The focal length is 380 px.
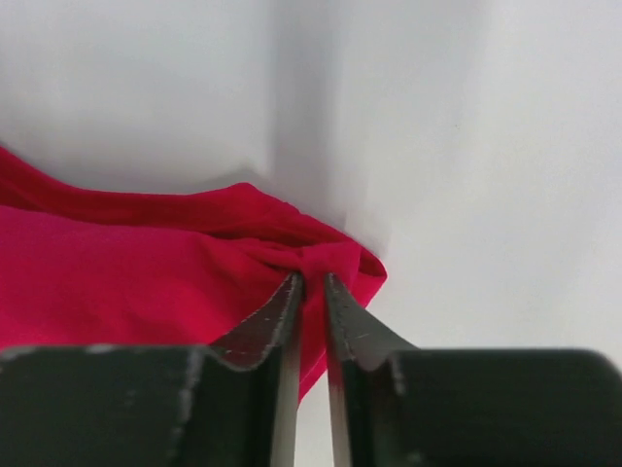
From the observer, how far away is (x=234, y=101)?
0.527 ft

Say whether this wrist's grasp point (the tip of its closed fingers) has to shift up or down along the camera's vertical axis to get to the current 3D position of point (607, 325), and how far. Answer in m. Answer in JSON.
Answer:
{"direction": "down", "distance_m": 0.029}

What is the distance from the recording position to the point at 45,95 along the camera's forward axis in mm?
163

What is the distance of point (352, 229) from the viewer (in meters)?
0.18

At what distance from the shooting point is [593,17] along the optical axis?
0.15 meters

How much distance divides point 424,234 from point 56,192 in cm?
17.0

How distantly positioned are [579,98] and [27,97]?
0.23m

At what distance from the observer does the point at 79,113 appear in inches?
6.47

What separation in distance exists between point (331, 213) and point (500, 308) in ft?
0.32

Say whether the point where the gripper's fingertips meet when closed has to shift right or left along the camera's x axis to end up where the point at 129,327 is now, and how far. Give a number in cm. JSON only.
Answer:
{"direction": "left", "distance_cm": 7.7}

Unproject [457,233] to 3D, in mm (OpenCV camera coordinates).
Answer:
(66, -1, 178)

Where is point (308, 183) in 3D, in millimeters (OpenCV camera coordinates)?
(-3, -24, 172)

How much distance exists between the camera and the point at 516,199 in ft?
0.56

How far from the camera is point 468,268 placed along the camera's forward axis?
183 mm

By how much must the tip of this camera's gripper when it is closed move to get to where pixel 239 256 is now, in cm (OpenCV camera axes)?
(-3.0, -0.9, 0.7)

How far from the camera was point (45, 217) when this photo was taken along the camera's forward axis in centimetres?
15.8

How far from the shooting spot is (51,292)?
0.15m

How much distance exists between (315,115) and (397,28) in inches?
1.83

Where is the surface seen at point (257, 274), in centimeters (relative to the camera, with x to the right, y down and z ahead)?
(-2.4, 1.6, 15.9)

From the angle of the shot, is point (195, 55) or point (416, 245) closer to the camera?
point (195, 55)

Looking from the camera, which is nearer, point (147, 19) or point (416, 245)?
point (147, 19)

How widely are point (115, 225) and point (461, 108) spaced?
161 millimetres

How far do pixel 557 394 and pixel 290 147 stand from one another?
148 mm

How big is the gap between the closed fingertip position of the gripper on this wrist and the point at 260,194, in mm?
46
